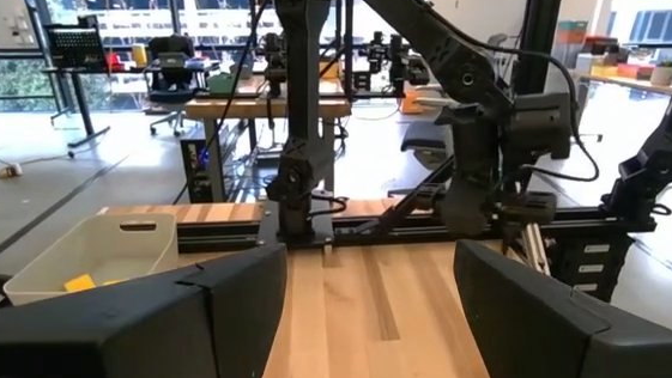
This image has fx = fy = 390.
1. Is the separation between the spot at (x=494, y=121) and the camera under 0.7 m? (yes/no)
yes
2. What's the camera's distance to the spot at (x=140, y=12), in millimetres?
3645 mm
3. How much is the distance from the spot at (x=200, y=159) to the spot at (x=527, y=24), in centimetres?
214.4 cm
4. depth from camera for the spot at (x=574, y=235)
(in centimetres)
68.0 cm
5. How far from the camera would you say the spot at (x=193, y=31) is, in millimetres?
3683 mm
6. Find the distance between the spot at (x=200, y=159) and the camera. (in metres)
2.393 m
